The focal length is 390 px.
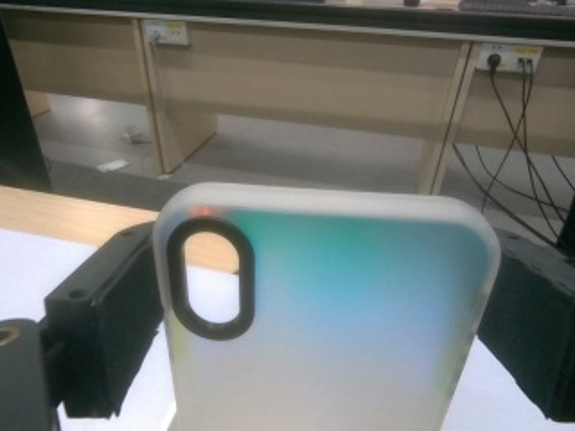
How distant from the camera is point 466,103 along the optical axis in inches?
53.43

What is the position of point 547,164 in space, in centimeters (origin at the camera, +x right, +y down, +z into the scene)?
(118.5, -23.4, 180.6)

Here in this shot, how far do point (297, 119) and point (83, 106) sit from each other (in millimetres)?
1727

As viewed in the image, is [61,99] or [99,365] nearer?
[99,365]

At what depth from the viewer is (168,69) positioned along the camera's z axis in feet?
5.094

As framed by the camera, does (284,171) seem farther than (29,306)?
Yes

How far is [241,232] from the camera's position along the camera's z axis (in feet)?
0.225

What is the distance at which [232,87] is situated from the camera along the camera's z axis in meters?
1.538

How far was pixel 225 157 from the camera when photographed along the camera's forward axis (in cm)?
199.5

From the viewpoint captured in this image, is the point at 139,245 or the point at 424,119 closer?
the point at 139,245

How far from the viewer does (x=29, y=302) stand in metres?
0.317

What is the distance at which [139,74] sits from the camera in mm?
1584

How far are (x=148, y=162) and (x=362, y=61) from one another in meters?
1.125

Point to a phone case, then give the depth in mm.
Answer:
[327,315], 76 mm

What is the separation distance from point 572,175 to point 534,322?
211.1cm

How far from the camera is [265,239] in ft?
0.226

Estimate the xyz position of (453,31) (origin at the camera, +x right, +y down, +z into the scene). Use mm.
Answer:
(436, -484, 1032)

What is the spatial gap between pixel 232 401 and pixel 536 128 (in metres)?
1.549
